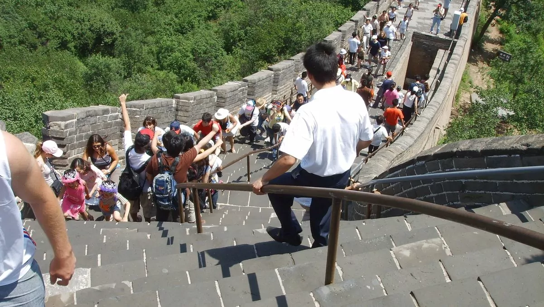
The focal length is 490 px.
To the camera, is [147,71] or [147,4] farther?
[147,4]

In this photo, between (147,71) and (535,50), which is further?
(147,71)

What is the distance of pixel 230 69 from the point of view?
65.1 ft

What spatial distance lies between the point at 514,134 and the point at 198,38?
50.8 ft

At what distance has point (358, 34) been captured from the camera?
655 inches

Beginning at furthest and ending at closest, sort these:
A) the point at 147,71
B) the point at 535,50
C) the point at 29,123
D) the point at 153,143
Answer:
the point at 147,71 > the point at 535,50 > the point at 29,123 > the point at 153,143

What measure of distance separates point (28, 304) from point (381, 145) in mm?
8670

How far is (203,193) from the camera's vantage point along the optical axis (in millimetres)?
6316

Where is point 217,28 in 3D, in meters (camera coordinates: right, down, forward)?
(-2.92, -6.63, 25.94)

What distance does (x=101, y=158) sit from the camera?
6195mm

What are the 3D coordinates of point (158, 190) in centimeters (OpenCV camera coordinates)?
(-114, 37, 487)

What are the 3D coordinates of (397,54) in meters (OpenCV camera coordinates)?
(4.56, -3.60, 17.77)

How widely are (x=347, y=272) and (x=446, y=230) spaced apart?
32.0 inches

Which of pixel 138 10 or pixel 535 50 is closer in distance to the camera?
pixel 535 50

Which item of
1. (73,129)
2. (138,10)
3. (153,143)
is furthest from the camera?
(138,10)

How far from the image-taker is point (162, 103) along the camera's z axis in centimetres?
930

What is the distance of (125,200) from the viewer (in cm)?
591

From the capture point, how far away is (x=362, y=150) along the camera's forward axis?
9977mm

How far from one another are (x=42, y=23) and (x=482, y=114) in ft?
78.6

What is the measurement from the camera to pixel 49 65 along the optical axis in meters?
22.0

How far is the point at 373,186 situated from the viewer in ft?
19.0

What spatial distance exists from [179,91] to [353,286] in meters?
16.9

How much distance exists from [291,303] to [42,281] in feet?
3.64
